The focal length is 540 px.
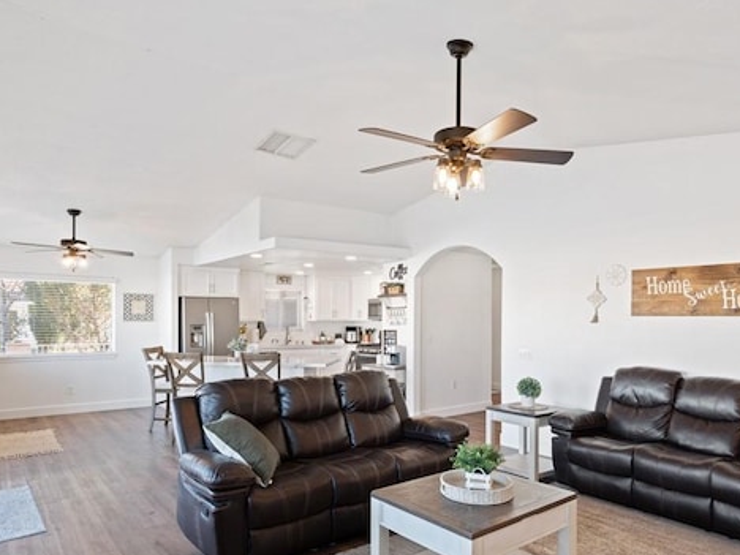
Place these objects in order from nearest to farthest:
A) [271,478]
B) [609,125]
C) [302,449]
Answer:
[271,478], [302,449], [609,125]

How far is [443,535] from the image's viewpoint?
242 cm

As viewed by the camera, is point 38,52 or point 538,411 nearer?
point 38,52

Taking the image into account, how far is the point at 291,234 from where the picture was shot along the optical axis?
6.60 metres

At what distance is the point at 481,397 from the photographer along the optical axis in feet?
27.1

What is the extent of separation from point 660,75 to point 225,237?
5.55 m

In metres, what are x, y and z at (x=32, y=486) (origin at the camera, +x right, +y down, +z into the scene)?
(-2.93, 1.82, 4.61)

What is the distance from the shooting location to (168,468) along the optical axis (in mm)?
5075

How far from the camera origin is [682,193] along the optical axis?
4718 mm

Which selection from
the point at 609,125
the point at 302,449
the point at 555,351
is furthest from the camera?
the point at 555,351

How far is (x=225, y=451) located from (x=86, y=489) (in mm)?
2120

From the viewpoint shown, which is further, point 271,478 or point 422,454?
point 422,454

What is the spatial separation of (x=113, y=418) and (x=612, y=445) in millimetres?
6575

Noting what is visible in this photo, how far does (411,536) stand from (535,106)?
10.4 ft

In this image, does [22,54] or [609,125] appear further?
[609,125]

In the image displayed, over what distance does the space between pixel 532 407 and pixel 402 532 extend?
2726 millimetres

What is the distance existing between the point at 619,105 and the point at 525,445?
3.23 meters

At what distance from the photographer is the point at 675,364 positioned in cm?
467

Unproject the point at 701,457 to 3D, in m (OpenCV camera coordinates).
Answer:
(2.35, 1.28, 3.70)

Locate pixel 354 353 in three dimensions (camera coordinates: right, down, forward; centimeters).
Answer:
(-19, 100, 700)

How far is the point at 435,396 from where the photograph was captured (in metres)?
7.65

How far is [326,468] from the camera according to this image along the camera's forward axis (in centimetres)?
339

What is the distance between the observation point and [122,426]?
276 inches
